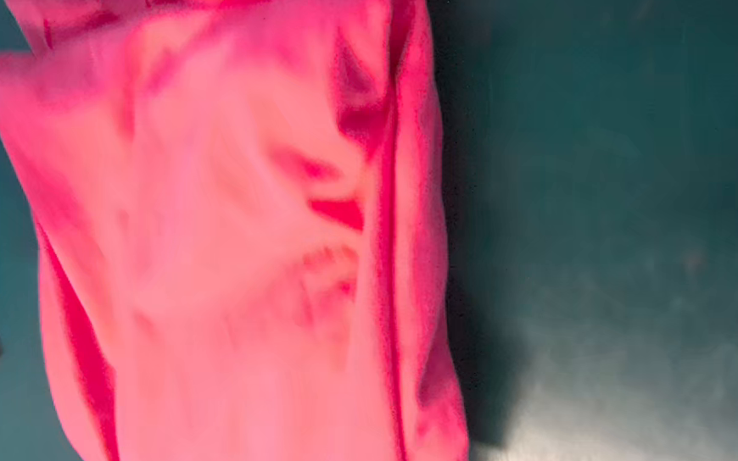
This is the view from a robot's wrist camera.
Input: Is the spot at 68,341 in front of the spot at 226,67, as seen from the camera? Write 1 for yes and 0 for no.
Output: 0
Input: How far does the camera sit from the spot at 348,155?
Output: The depth is 15.3 centimeters.
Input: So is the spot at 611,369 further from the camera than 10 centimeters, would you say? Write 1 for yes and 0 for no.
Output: 1
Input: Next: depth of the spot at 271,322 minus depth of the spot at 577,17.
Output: 3.3 centimeters behind.
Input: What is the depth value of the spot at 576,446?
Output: Its depth is about 15.9 centimeters.
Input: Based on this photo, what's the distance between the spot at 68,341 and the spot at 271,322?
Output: About 12.1 centimeters, straight-line.
